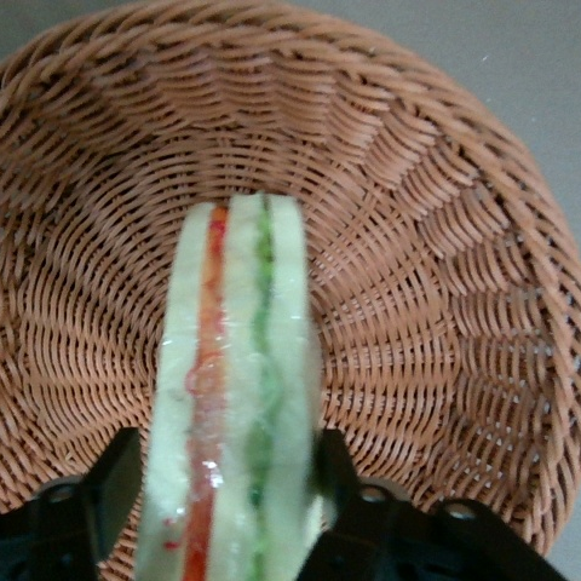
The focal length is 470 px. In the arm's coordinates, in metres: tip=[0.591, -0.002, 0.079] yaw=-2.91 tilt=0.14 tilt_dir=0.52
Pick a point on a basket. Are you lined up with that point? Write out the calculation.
Basket: pixel (47, 193)
Spot straight below the gripper: (232, 447)
Error right in the image ≈ -0.096 m
Error up in the image ≈ 0.088 m
Image right, in the arm's axes = (cos(yaw), sin(yaw)) = (cos(-2.91), sin(-2.91)) = (-0.973, -0.230)
Image up, in the arm's axes = (-sin(yaw), cos(yaw)) = (0.230, -0.973)
Move = error right * image right + error up * image up = -0.096 * (-0.973, -0.230) + 0.088 * (0.230, -0.973) = (0.114, -0.064) m
Goal = tip + move = (0.591, -0.002) + (0.114, -0.064) = (0.705, -0.066) m
Length of the move = sqrt(0.114^2 + (-0.064)^2) = 0.131 m
Lined up (within 0.02 m)? 0.131 >= 0.02, so no
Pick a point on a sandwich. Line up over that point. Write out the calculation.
Sandwich: pixel (230, 493)
Spot straight below the gripper: (232, 447)
Error right in the image ≈ 0.005 m
Error up in the image ≈ 0.004 m
Image right, in the arm's axes = (cos(yaw), sin(yaw)) = (cos(-2.91), sin(-2.91)) = (-0.973, -0.230)
Image up, in the arm's axes = (-sin(yaw), cos(yaw)) = (0.230, -0.973)
Move = error right * image right + error up * image up = 0.005 * (-0.973, -0.230) + 0.004 * (0.230, -0.973) = (-0.004, -0.005) m
Goal = tip + move = (0.591, -0.002) + (-0.004, -0.005) = (0.587, -0.007) m
Length of the move = sqrt((-0.004)^2 + (-0.005)^2) = 0.006 m
Lined up to begin with (within 0.02 m)? 0.006 < 0.02, so yes
